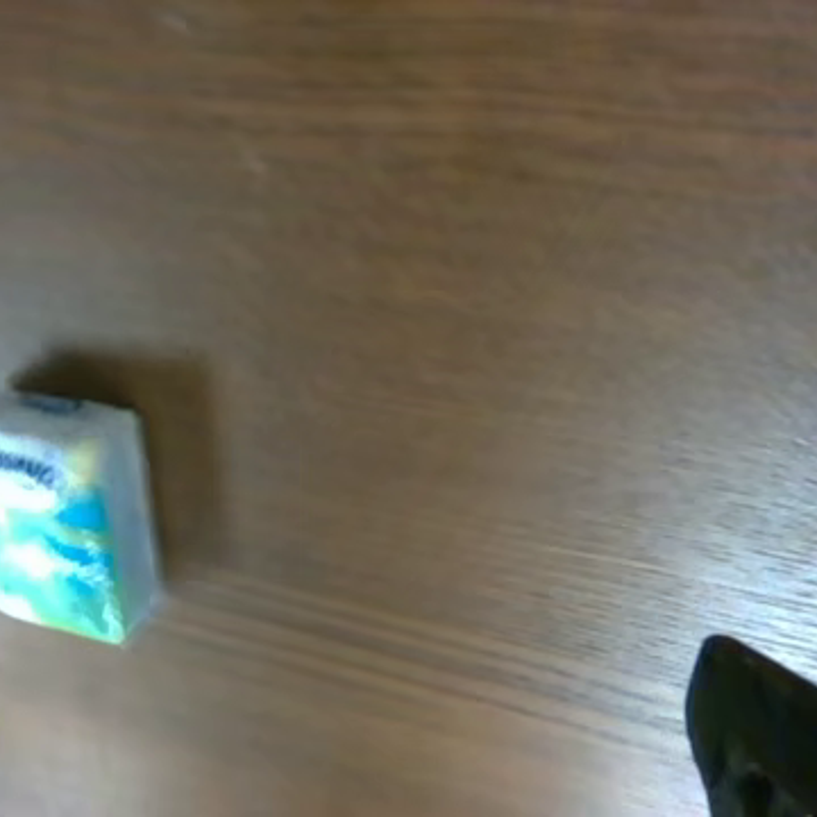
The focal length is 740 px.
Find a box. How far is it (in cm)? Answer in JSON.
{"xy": [51, 455], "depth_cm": 20.8}
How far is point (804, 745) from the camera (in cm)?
7.1
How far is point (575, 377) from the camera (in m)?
0.186
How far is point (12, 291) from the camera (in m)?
0.221
